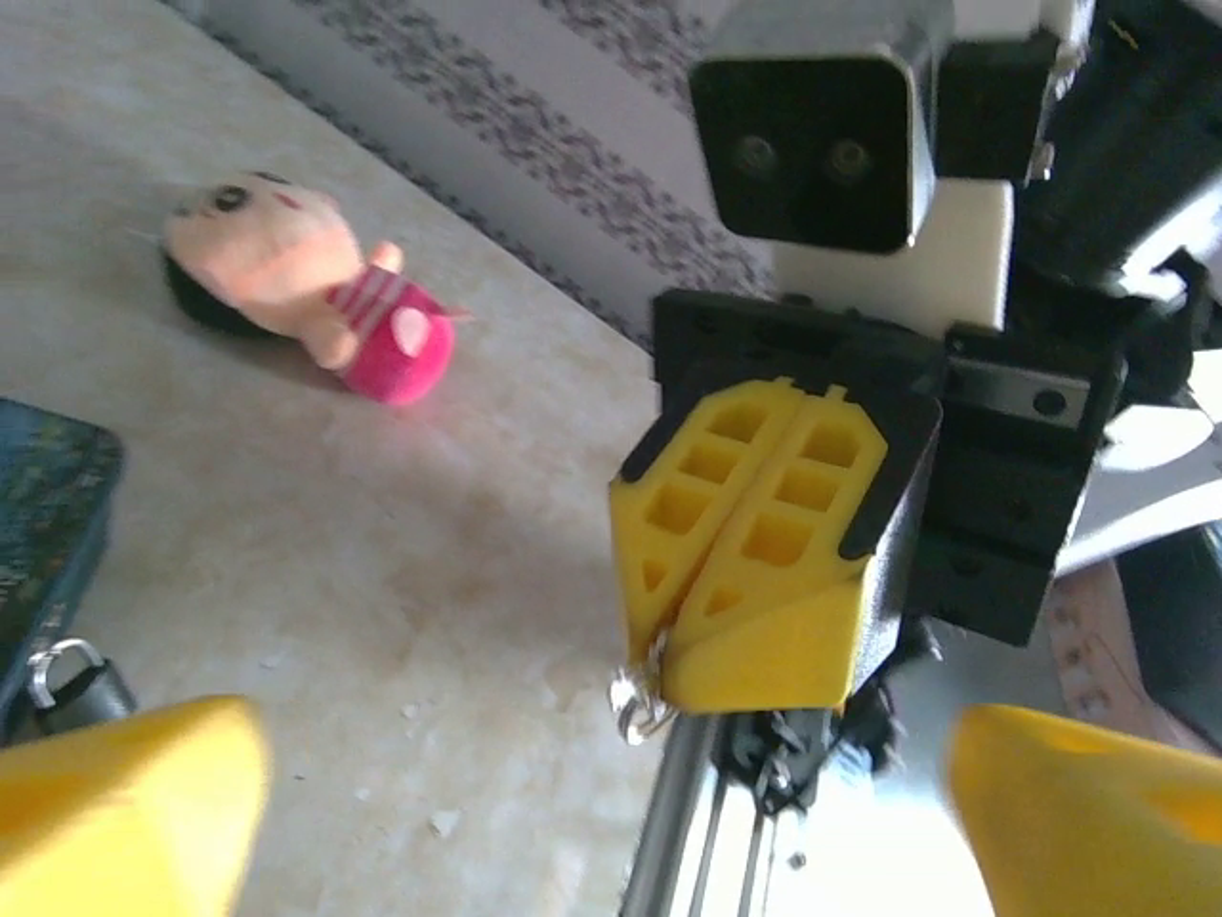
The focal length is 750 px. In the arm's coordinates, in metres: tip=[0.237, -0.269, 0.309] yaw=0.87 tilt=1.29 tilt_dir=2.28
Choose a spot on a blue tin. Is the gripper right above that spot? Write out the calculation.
Blue tin: at (39, 505)
Spot straight below the gripper: below the picture
Error right in the picture ~ -0.129 m
Error up in the picture ~ 0.147 m
Picture right, in the arm's axes = (cos(yaw), sin(yaw)) = (cos(0.87), sin(0.87)) = (0.645, 0.764)
Picture up, in the arm's axes = (-sin(yaw), cos(yaw)) = (-0.764, 0.645)
Move = error right * picture right + error up * picture up = -0.129 * (0.645, 0.764) + 0.147 * (-0.764, 0.645) = (-0.196, -0.004) m
New position = tip + move = (0.237, -0.269) + (-0.196, -0.004) = (0.041, -0.273) m
Length of the move = sqrt((-0.196)**2 + (-0.004)**2) = 0.196 m
Lined up (within 0.02 m)? 0.196 >= 0.02, so no
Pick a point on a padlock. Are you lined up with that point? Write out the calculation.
Padlock: at (67, 681)
Spot straight below the gripper: below the picture
Error right in the picture ~ -0.098 m
Error up in the picture ~ 0.107 m
Picture right, in the arm's axes = (cos(yaw), sin(yaw)) = (cos(0.87), sin(0.87)) = (0.645, 0.764)
Picture up, in the arm's axes = (-sin(yaw), cos(yaw)) = (-0.764, 0.645)
Move = error right * picture right + error up * picture up = -0.098 * (0.645, 0.764) + 0.107 * (-0.764, 0.645) = (-0.145, -0.006) m
New position = tip + move = (0.237, -0.269) + (-0.145, -0.006) = (0.092, -0.275) m
Length of the move = sqrt((-0.145)**2 + (-0.006)**2) = 0.145 m
Lined up (within 0.02 m)? 0.145 >= 0.02, so no
